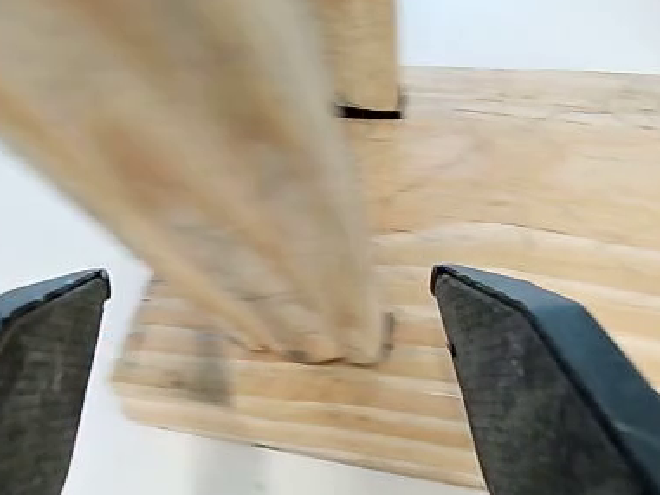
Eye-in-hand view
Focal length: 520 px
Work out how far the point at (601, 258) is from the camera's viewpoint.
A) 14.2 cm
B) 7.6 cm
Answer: A
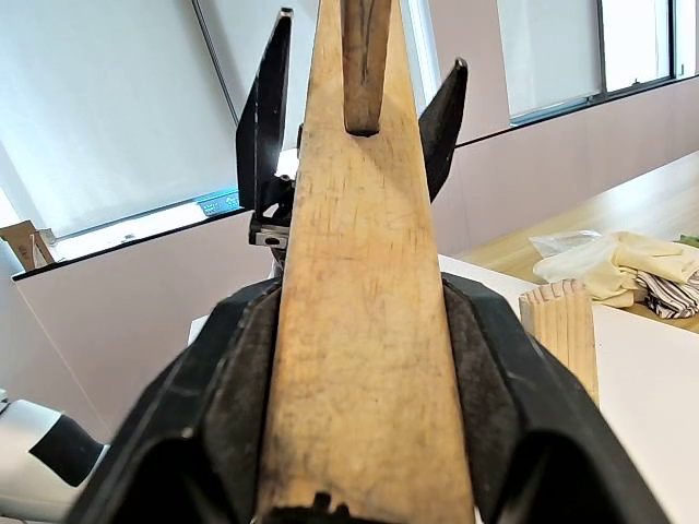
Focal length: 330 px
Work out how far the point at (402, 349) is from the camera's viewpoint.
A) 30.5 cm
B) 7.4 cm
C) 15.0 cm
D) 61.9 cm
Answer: B
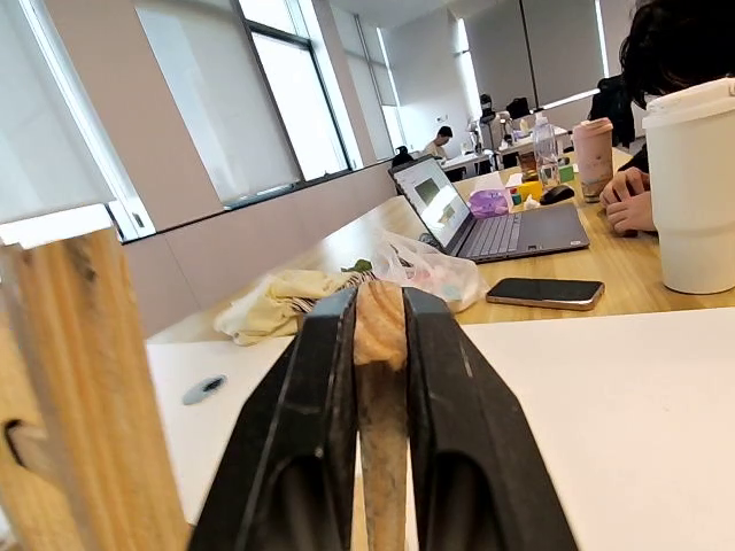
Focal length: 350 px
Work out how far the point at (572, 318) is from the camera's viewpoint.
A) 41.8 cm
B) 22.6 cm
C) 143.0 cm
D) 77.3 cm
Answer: A
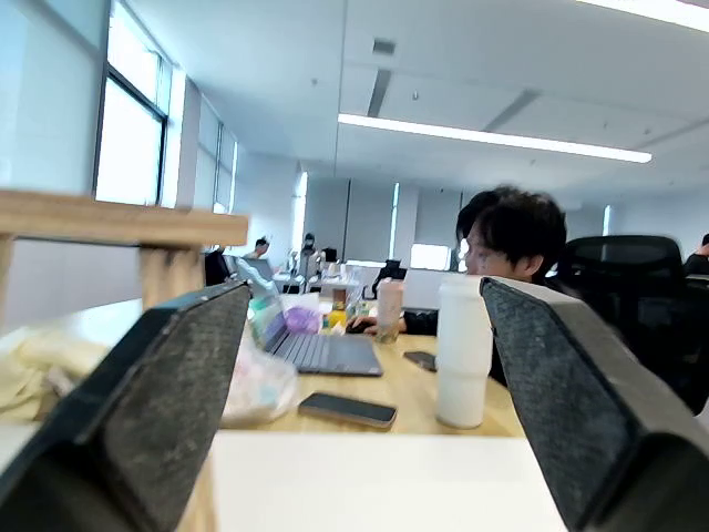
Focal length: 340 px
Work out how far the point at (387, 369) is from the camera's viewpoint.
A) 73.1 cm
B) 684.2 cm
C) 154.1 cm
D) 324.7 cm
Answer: A
